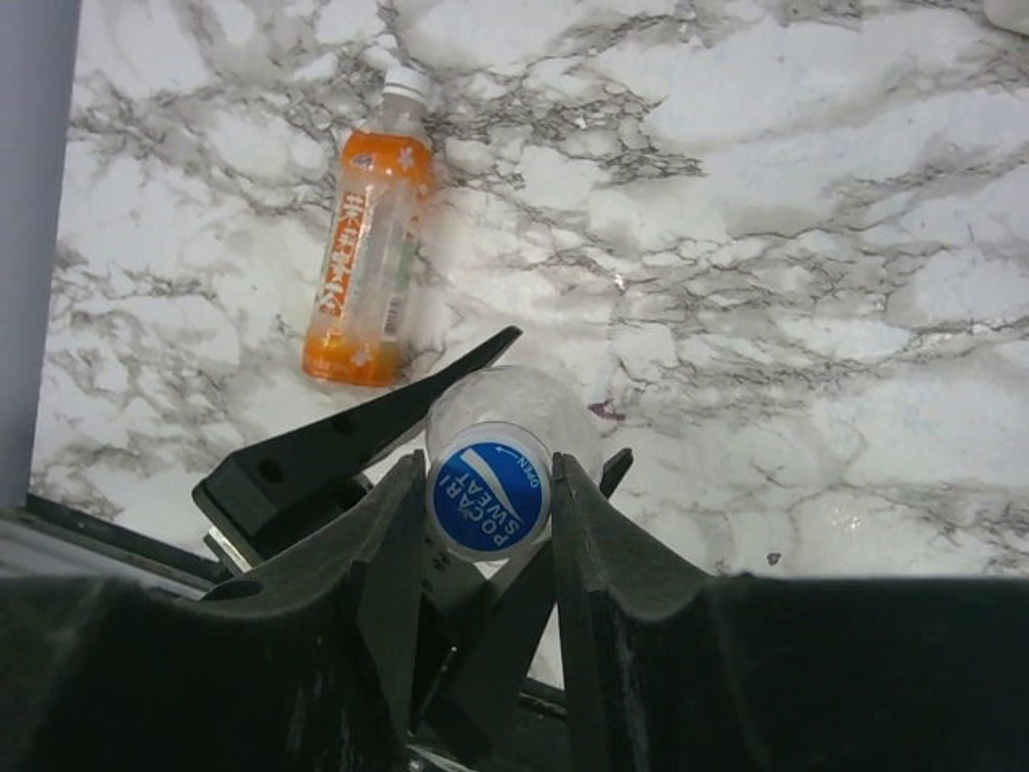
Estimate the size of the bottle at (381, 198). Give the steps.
Physical span ≈ 21.3 cm
Edge pixels: (346, 382), (407, 69)
Apparent span = √((407 - 346)² + (382 - 69)²) = 319 px
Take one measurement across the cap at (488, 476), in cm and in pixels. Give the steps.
Physical span ≈ 3.2 cm
Edge pixels: (488, 422), (488, 558)
Apparent span = 558 - 422 = 136 px
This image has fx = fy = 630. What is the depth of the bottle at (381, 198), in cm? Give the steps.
Depth = focal length × physical span / apparent span = 630 × 21.3 / 319 = 42.1 cm
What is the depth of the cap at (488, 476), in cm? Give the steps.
Depth = focal length × physical span / apparent span = 630 × 3.2 / 136 = 14.8 cm
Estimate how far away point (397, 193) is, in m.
0.414
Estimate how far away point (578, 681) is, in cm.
8.4
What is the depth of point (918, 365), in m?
0.385
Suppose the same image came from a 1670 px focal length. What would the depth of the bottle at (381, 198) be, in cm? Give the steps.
Depth = focal length × physical span / apparent span = 1670 × 21.3 / 319 = 111.5 cm
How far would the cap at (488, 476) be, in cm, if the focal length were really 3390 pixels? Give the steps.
Depth = focal length × physical span / apparent span = 3390 × 3.2 / 136 = 79.8 cm
